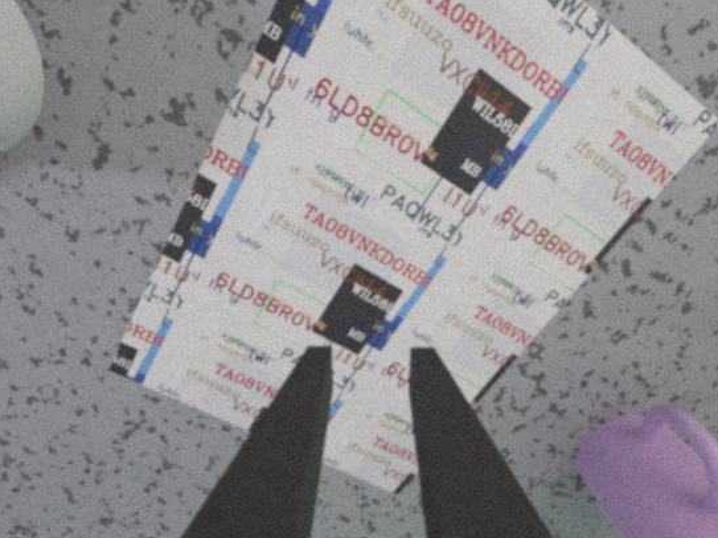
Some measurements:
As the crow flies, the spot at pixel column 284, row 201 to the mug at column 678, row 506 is 0.262 m.
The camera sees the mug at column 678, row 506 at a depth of 0.189 m.
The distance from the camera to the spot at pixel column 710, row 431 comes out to 0.250 m.
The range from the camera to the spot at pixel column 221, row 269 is 0.213 m.
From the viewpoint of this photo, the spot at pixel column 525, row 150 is 0.189 m away.
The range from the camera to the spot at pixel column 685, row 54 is 0.173 m.
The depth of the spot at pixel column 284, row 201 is 0.200 m.
